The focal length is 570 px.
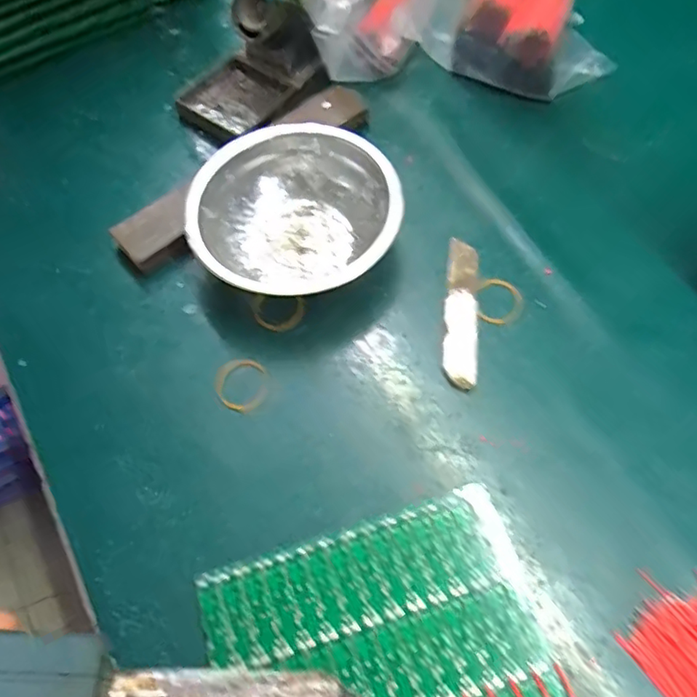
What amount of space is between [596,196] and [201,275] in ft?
0.874

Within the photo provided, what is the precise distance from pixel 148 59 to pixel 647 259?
0.437 meters

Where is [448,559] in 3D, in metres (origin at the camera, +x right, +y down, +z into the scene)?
(0.049, 0.103, 0.275)

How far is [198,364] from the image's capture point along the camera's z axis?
341 millimetres

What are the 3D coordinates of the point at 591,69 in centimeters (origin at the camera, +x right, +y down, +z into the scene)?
(18.3, -21.0, 42.6)

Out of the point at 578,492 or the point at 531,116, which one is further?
the point at 531,116

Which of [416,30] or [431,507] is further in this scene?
[416,30]

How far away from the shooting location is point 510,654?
0.256 metres

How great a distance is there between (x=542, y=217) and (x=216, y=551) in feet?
0.945

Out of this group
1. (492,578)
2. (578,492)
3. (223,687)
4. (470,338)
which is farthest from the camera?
(470,338)

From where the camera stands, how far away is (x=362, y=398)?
32.8cm

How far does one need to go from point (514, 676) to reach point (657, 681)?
0.068m

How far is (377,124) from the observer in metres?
0.414

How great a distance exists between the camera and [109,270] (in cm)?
38.1

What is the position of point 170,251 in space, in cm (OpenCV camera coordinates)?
(-11.5, -6.3, 36.6)

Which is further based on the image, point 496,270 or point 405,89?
point 405,89

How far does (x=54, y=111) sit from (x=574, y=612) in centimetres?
53.1

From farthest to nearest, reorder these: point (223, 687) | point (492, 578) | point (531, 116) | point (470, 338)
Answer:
point (531, 116) > point (470, 338) > point (492, 578) > point (223, 687)

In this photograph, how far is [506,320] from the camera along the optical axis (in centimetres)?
34.3

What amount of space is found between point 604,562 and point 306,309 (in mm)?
216

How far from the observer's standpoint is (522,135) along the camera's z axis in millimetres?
407

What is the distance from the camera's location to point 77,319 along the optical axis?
0.369 meters

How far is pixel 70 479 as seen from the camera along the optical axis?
310 millimetres
